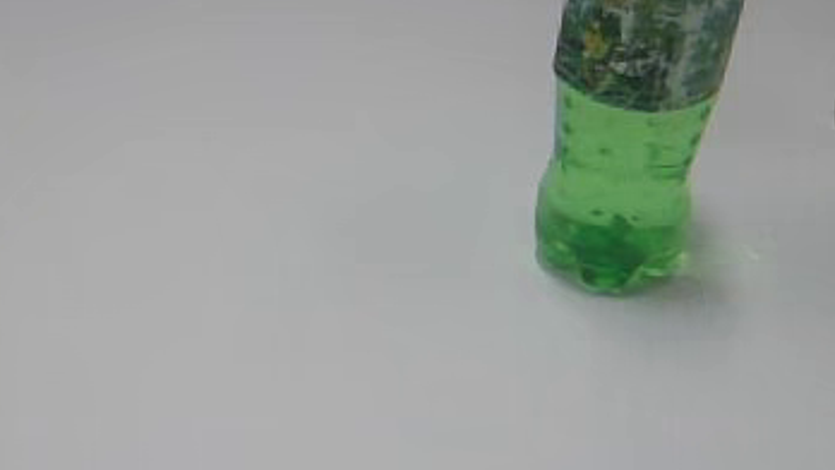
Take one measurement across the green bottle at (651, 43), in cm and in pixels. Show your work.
Physical size ≈ 6.0 cm
Edges: (563, 29), (728, 56)
Size in the image = √((728 - 563)² + (56 - 29)²) = 167 px
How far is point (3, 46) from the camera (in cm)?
61.6
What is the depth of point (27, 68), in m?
0.603
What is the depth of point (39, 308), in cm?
48.9
